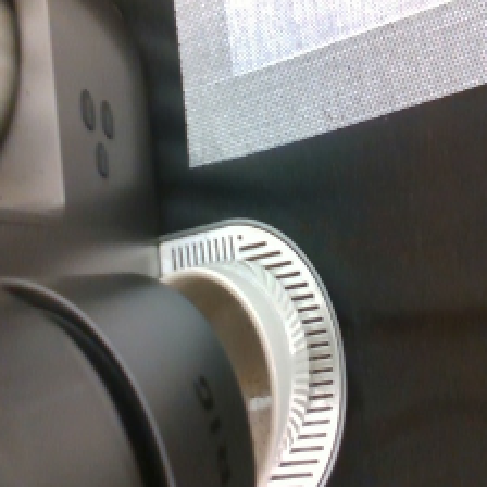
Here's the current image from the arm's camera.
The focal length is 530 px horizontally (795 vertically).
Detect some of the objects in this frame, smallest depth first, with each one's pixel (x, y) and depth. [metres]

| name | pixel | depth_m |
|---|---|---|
| gray coffee machine | [131, 355] | 0.140 |
| white cup | [253, 316] | 0.285 |
| gray woven placemat | [261, 75] | 0.403 |

